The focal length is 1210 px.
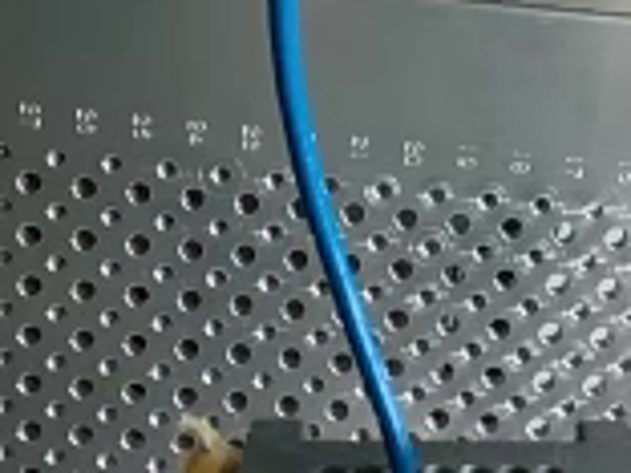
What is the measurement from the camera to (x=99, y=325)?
0.47 metres

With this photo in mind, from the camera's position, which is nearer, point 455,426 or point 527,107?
point 527,107

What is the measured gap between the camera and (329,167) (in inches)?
17.82

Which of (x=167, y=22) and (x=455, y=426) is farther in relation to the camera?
(x=455, y=426)

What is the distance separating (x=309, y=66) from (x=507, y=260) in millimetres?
103

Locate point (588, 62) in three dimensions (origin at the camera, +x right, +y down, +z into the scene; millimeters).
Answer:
(98, -62, 435)

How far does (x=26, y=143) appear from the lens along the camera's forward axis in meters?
0.46

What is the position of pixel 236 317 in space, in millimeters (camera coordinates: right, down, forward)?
(-30, 31, 470)

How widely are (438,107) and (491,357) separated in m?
0.10

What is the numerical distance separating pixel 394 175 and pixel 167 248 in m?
0.09

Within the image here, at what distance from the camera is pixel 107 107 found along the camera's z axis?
454 mm

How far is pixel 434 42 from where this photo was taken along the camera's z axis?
1.438 feet

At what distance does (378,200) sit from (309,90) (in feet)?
0.15

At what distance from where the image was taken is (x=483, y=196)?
45.1 cm

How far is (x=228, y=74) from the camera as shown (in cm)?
44.7

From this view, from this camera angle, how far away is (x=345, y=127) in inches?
17.65

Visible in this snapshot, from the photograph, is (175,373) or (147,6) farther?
(175,373)

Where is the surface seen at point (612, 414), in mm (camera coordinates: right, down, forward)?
(118, 70, 472)

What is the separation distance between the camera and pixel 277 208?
0.46 m

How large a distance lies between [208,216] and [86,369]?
79 millimetres

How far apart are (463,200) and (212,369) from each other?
11.8 cm
